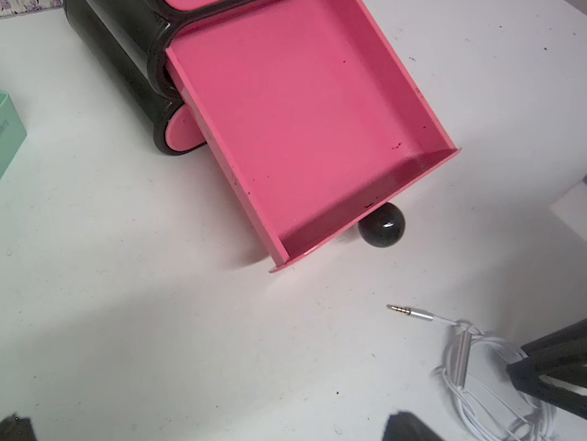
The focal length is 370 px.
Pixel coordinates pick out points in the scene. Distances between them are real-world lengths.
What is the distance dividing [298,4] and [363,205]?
161 mm

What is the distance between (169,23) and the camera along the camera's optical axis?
217 millimetres

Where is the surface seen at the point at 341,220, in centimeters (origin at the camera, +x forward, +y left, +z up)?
(27.1, -3.0, 0.0)

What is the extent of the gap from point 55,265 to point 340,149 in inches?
9.03

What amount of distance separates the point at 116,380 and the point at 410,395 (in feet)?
0.640

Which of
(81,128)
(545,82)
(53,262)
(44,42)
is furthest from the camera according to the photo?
(545,82)

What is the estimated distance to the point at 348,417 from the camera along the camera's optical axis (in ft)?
0.825

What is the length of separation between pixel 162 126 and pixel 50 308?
0.494 feet

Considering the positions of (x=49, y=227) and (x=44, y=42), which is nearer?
(x=49, y=227)

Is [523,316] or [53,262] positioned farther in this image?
[523,316]

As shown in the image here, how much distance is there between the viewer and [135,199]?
0.288 metres

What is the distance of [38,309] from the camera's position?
0.226 m

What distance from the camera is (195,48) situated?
254 millimetres

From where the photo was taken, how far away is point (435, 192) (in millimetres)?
370

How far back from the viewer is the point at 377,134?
0.314 m

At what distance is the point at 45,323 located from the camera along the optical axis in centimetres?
22.3

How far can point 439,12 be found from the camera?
0.536 metres

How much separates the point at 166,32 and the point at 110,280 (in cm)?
16.3

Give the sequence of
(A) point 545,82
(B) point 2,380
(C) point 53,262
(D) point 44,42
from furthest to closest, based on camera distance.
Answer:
(A) point 545,82 > (D) point 44,42 > (C) point 53,262 > (B) point 2,380

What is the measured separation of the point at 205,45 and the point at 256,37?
43mm

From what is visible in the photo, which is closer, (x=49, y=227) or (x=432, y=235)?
(x=49, y=227)

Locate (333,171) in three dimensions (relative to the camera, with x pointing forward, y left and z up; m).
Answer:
(0.288, -0.026, 0.034)

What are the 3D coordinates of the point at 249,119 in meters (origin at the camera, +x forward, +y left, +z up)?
(0.265, 0.033, 0.068)
